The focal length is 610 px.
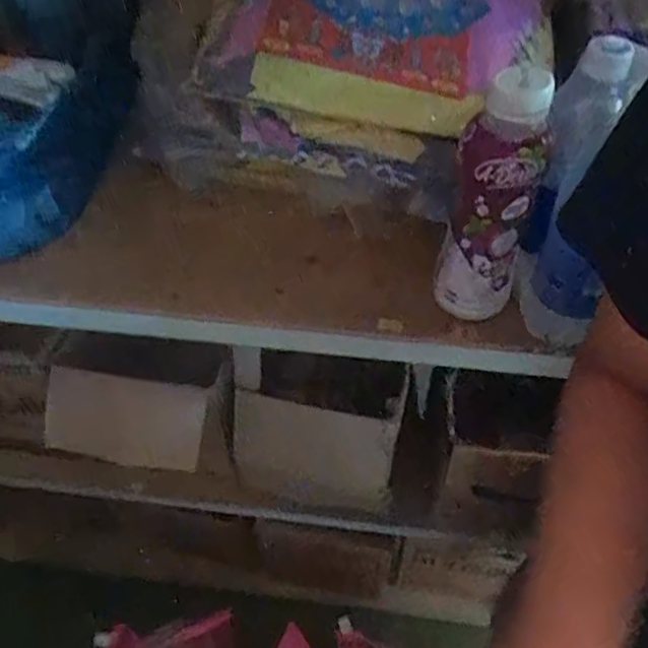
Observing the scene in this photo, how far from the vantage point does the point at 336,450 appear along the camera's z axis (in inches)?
28.48

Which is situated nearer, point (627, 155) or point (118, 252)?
point (627, 155)

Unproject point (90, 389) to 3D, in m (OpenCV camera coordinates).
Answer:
(-0.250, 0.070, 0.658)

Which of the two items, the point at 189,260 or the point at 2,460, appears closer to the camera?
the point at 189,260

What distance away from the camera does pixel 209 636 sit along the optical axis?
1.054 metres

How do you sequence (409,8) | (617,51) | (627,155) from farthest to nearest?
(409,8), (617,51), (627,155)

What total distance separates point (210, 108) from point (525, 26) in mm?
321

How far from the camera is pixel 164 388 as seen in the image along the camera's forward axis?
0.681 m

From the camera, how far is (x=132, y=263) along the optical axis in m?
0.666

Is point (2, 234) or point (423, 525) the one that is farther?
point (423, 525)

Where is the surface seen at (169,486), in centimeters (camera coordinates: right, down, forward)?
(-22.4, 23.5, 88.8)

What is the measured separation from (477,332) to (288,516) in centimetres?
47.6

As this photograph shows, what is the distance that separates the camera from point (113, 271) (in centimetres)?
66.7

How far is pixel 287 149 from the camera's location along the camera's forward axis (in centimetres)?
51.4

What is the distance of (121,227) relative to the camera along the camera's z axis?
2.049ft

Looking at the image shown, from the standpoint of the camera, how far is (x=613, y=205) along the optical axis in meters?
0.368

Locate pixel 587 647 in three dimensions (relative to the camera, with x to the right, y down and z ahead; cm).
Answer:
(14.0, 17.2, 32.5)

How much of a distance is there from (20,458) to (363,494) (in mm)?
514

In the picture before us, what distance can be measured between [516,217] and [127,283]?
433 mm

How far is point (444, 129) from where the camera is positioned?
0.508 m

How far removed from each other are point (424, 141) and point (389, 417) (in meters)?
0.315

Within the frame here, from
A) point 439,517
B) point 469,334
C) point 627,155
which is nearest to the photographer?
point 627,155

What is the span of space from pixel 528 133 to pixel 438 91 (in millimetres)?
141
